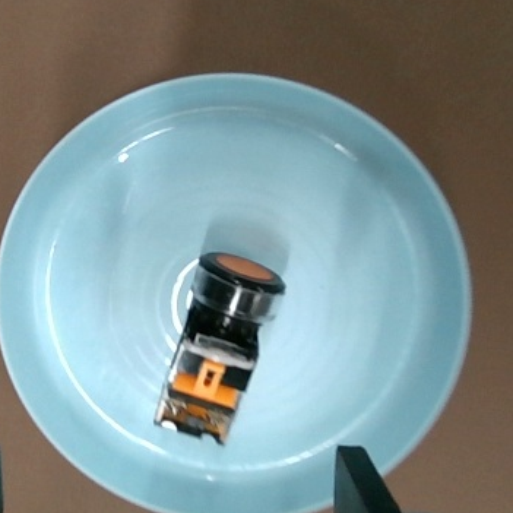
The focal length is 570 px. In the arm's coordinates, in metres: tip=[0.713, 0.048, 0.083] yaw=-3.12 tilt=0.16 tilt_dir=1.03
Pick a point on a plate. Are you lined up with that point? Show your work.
Plate: at (70, 199)
Where the gripper would land: (188, 398)
Gap right in the image ≈ -0.047 m
Gap up in the image ≈ 0.073 m
Image right, in the arm's axes = (cos(yaw), sin(yaw)) = (cos(-3.12), sin(-3.12)) = (-1.000, -0.022)
Image up, in the arm's axes = (-sin(yaw), cos(yaw)) = (0.022, -1.000)
Move = gap right × image right + gap up × image up = -0.047 × (-1.000, -0.022) + 0.073 × (0.022, -1.000) = (0.049, -0.072) m
New position = tip + move = (0.713, 0.048) + (0.049, -0.072) = (0.762, -0.024) m
Length of the move = √(0.049² + (-0.072)²) = 0.087 m
Lined up (within 0.02 m)? 0.087 ≥ 0.02, so no
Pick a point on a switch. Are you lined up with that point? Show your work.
Switch: at (222, 347)
Where the gripper would land: (188, 398)
Gap right in the image ≈ 0.013 m
Gap up in the image ≈ 0.021 m
Image right, in the arm's axes = (cos(yaw), sin(yaw)) = (cos(-3.12), sin(-3.12)) = (-1.000, -0.022)
Image up, in the arm's axes = (-sin(yaw), cos(yaw)) = (0.022, -1.000)
Move = gap right × image right + gap up × image up = 0.013 × (-1.000, -0.022) + 0.021 × (0.022, -1.000) = (-0.013, -0.021) m
New position = tip + move = (0.713, 0.048) + (-0.013, -0.021) = (0.700, 0.027) m
Length of the move = √((-0.013)² + (-0.021)²) = 0.025 m
Lined up (within 0.02 m)? 0.025 ≥ 0.02, so no
